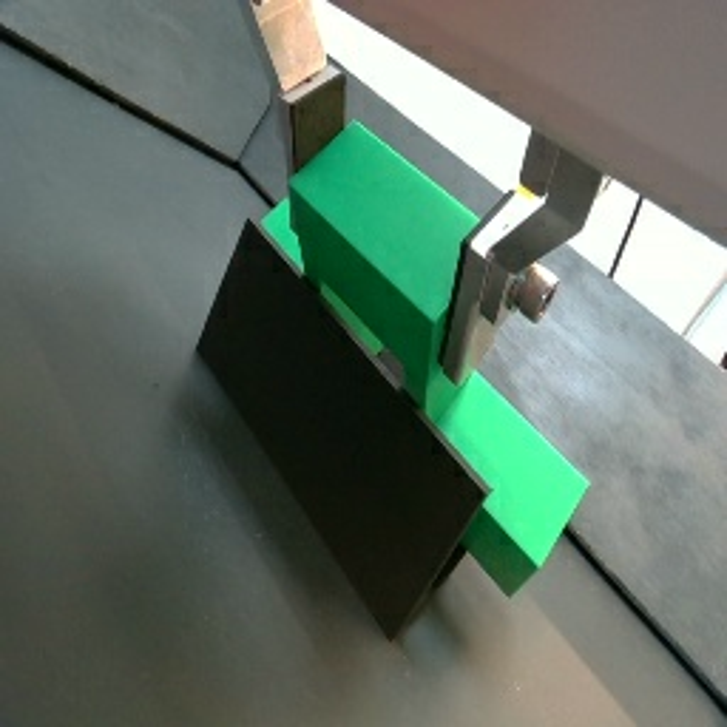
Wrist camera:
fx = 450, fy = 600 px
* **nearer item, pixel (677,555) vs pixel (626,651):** pixel (626,651)
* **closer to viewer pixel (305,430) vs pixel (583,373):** pixel (305,430)
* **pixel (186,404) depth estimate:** 16.0 cm
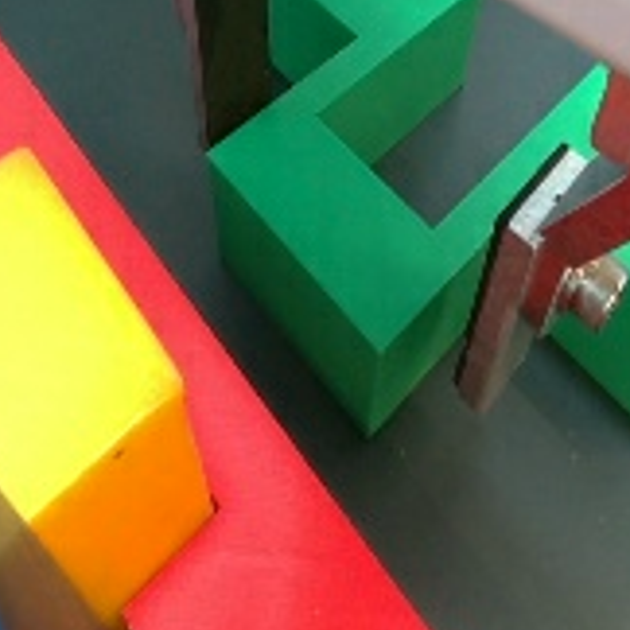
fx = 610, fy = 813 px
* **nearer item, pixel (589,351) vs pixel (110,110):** pixel (589,351)
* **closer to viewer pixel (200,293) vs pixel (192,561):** pixel (192,561)
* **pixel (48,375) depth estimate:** 6.5 cm
